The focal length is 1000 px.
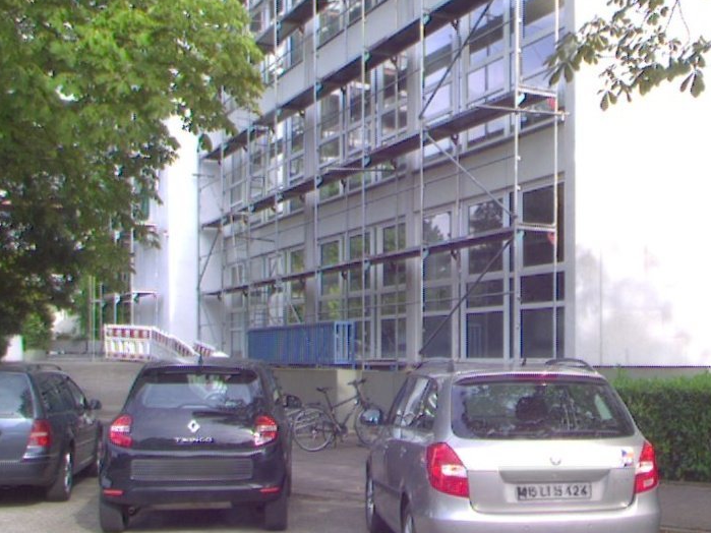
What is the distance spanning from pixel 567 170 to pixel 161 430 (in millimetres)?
8678

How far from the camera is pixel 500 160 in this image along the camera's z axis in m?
17.2

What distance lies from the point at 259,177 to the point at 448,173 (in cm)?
970

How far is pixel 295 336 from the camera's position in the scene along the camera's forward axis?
2167 cm

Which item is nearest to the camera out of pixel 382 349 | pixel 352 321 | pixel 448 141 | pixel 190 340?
pixel 448 141

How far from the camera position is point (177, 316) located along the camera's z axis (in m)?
31.3

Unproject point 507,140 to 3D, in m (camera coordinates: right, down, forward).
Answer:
(2.62, -2.08, 17.15)

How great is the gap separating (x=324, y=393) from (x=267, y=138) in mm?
11135

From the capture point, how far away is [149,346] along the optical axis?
98.7 feet

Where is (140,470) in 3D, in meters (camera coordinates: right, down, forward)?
(-1.83, 1.71, 8.84)

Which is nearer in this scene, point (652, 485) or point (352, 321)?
point (652, 485)

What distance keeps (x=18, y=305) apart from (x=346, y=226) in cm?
764

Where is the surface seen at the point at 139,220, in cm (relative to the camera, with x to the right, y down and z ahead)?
(-360, -73, 1777)

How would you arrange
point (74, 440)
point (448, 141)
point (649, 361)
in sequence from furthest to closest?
point (448, 141) > point (649, 361) > point (74, 440)

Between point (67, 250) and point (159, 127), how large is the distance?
6.06m

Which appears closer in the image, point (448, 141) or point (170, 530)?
point (170, 530)

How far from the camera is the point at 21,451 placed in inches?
414

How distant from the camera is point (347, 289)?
76.6 feet

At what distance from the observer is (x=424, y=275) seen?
19898 mm

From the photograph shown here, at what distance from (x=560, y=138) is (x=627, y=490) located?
10.3m

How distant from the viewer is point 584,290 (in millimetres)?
15059

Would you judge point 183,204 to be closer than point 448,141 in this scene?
No

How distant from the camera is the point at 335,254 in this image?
82.8 ft
